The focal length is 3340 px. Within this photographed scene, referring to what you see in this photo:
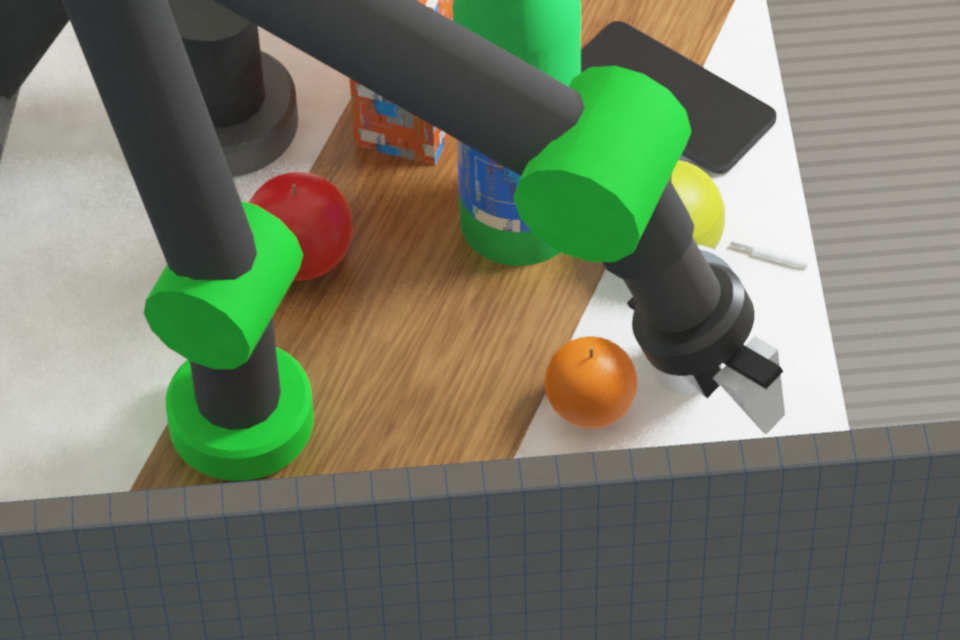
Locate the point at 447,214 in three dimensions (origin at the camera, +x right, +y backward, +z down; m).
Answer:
(-0.024, -2.468, -0.078)

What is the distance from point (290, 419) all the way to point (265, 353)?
0.071m

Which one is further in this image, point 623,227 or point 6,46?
point 6,46

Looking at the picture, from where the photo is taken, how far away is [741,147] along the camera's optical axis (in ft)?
8.172

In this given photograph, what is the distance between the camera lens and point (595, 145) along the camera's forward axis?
74.79 inches

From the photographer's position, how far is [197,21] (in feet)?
7.769

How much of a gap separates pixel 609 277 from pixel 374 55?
1.812ft

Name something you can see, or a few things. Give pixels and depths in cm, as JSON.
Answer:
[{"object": "phone", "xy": [698, 90], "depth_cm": 252.6}]

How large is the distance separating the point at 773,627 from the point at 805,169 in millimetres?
1559

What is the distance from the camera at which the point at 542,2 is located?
2.242 m

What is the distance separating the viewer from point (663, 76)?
2535 millimetres

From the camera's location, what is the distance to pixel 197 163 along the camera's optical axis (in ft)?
6.921

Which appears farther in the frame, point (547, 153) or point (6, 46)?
point (6, 46)

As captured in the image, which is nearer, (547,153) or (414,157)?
(547,153)

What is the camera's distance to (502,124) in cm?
191.4

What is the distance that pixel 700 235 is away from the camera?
2385 millimetres

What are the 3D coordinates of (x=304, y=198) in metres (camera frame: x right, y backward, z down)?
(-0.125, -2.386, -0.087)

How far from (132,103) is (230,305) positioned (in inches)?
7.04
